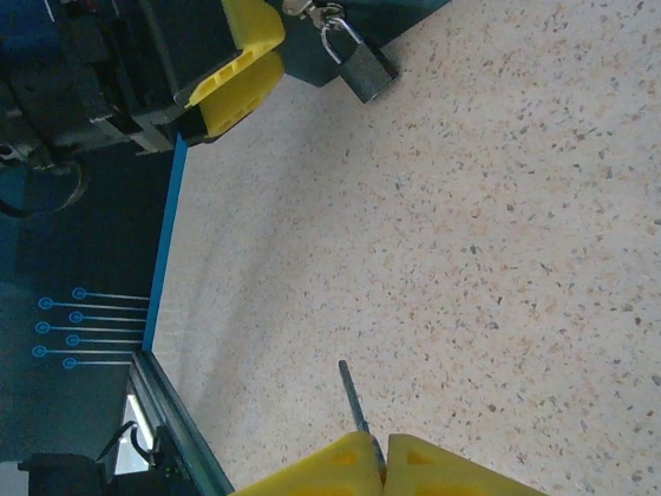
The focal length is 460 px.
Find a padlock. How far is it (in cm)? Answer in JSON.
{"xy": [367, 71], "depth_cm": 27.4}
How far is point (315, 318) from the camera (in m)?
0.33
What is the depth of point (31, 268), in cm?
63.5
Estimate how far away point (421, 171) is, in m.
0.26
